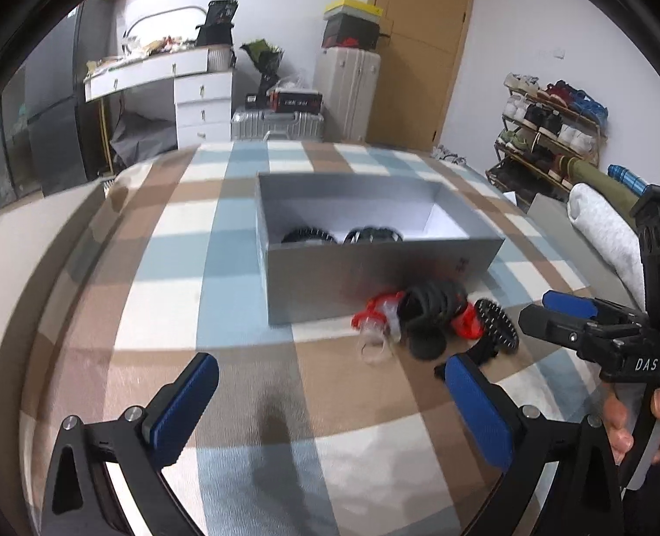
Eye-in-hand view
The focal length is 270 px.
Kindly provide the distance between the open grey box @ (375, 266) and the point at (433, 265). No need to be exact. A straight line from the open grey box @ (375, 266) to the point at (433, 265) would be 0.05 meters long.
